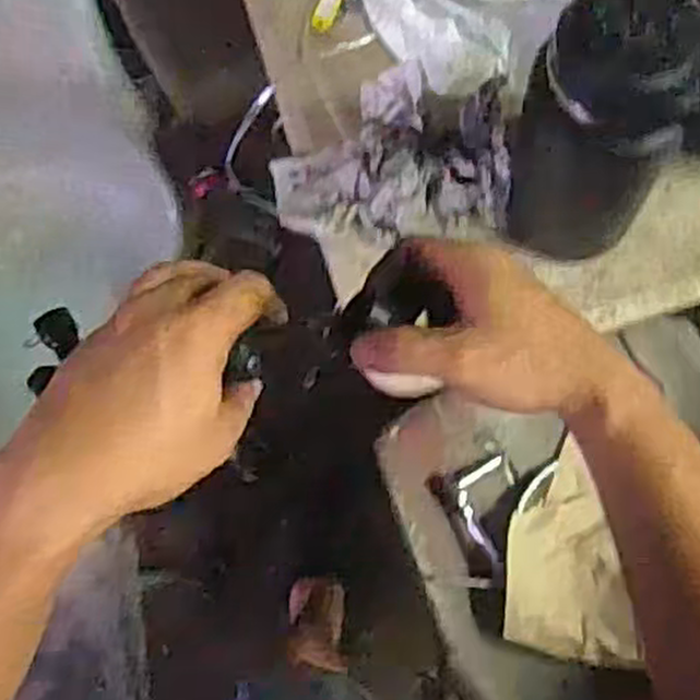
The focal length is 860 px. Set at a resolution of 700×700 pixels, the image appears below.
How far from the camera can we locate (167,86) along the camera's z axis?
1413 millimetres

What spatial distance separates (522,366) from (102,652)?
0.624 m

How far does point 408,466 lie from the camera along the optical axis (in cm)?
109.3

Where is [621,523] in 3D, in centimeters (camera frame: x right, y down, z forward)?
(13.5, 8.4, 42.6)

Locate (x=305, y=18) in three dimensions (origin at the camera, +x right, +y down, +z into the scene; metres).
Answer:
(-0.047, -0.359, 0.902)

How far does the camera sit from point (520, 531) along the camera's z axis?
1.052 meters

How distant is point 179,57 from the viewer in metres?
1.404

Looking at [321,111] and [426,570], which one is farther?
[426,570]

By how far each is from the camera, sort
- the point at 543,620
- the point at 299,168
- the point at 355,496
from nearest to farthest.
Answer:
the point at 299,168
the point at 543,620
the point at 355,496

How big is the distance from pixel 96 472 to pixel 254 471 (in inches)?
43.17

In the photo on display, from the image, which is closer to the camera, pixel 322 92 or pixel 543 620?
pixel 322 92

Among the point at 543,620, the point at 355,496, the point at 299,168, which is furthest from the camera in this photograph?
the point at 355,496

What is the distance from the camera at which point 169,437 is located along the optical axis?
0.392m

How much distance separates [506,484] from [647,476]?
690 mm

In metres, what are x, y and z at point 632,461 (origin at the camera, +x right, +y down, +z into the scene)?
(0.133, 0.051, 0.401)

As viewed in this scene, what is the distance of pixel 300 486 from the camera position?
1.467m

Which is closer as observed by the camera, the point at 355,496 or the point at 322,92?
the point at 322,92

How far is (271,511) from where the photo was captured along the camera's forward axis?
1.456 metres

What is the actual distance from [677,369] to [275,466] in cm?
67.4

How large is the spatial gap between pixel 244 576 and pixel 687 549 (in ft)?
3.701

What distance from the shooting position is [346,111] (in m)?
0.872

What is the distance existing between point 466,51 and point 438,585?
24.28 inches

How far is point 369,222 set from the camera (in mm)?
823
